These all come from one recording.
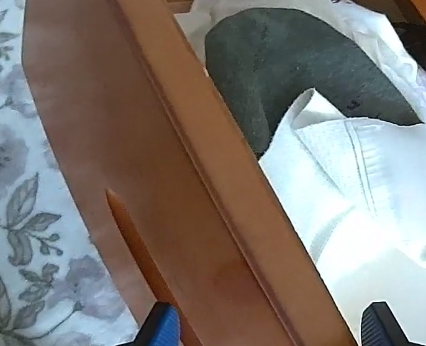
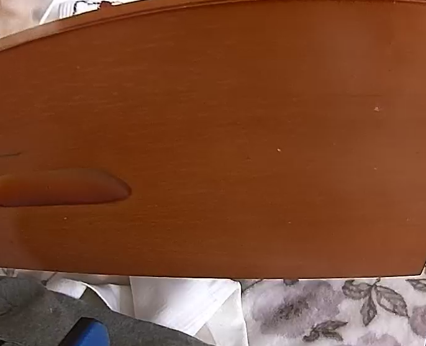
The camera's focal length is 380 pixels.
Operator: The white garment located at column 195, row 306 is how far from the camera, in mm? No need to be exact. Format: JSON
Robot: {"estimate_mm": 277}
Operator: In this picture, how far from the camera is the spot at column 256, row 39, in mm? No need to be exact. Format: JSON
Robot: {"estimate_mm": 119}
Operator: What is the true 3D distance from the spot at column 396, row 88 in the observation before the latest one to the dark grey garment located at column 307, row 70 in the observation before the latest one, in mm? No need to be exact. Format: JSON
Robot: {"estimate_mm": 53}
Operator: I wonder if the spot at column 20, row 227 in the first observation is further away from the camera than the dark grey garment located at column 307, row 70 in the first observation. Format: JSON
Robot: {"estimate": true}
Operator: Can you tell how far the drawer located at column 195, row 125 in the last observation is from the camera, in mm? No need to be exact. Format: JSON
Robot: {"estimate_mm": 146}
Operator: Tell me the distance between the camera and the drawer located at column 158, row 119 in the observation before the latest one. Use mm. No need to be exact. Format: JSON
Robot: {"estimate_mm": 112}
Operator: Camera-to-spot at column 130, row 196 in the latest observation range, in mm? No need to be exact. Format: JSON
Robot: {"estimate_mm": 179}
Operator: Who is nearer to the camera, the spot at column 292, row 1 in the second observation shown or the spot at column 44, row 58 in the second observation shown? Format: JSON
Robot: {"estimate": "spot at column 292, row 1 in the second observation shown"}
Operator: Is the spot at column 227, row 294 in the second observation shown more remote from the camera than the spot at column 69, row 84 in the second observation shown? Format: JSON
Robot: {"estimate": true}
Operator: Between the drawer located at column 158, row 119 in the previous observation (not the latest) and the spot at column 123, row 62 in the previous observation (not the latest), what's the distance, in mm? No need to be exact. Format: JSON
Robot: {"estimate_mm": 26}
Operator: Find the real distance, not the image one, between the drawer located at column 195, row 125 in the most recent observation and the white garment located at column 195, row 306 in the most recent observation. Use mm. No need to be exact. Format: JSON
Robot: {"estimate_mm": 177}
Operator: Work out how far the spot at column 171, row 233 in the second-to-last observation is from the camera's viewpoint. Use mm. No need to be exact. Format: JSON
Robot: {"estimate_mm": 133}
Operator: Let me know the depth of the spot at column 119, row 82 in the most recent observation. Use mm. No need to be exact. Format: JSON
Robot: {"estimate_mm": 138}
